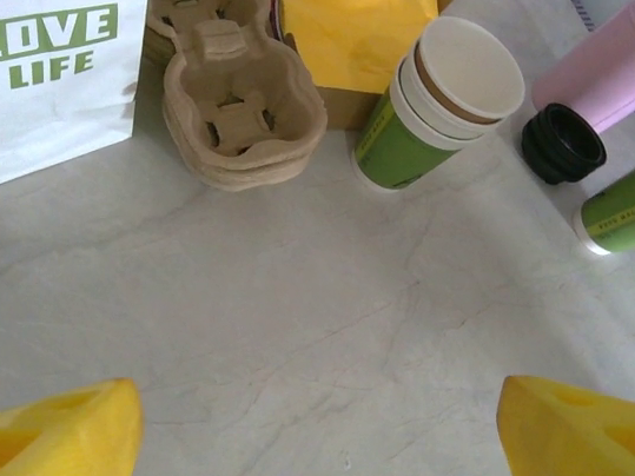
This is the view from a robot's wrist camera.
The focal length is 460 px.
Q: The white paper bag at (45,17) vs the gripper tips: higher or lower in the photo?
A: higher
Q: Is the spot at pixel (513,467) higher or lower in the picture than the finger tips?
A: lower
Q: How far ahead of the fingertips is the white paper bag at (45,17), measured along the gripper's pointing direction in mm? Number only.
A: 180
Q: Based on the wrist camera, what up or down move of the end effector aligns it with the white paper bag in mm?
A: up 67
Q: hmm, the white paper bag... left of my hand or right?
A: left
